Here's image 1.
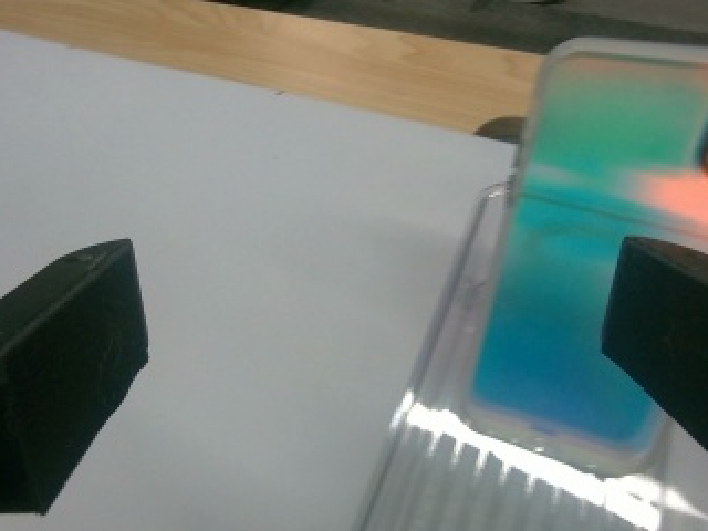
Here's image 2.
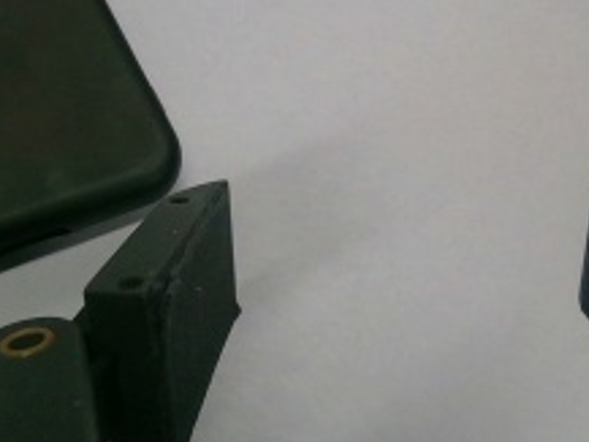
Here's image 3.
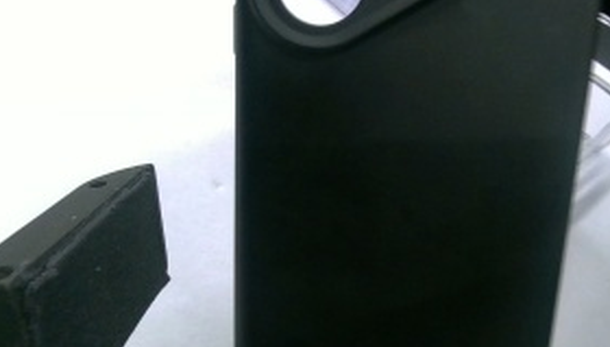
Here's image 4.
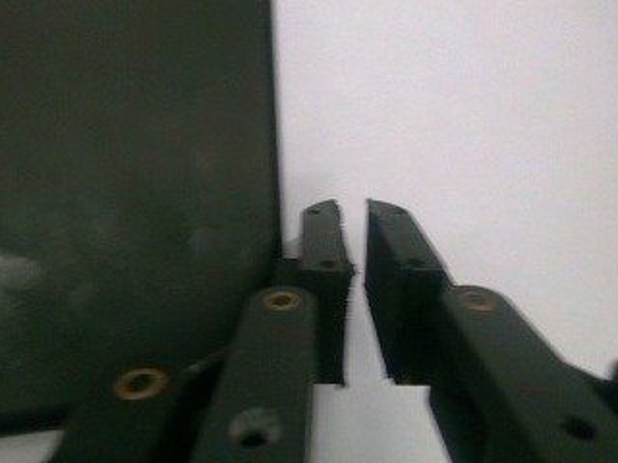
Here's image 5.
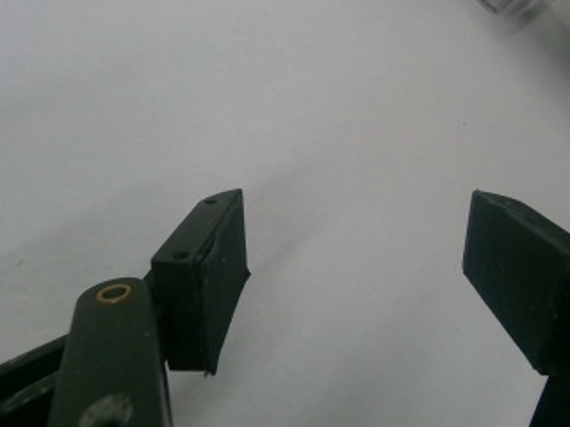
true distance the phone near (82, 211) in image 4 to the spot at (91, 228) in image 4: 0.4 centimetres.
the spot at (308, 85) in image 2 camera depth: 17.3 centimetres.
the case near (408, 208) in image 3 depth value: 9.8 centimetres.
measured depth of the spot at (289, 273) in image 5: 15.9 centimetres.
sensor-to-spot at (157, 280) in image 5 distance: 7.4 centimetres.
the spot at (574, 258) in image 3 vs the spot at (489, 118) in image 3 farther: The spot at (574, 258) in image 3.
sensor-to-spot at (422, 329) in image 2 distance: 15.8 centimetres.
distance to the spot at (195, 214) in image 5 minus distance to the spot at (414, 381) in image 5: -6.4 centimetres.
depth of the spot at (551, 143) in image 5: 25.4 centimetres.
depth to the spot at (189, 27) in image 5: 19.3 centimetres.
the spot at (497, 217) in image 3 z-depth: 9.8 centimetres.
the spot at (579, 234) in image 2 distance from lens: 19.2 centimetres.
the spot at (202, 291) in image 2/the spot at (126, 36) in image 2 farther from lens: The spot at (126, 36) in image 2.
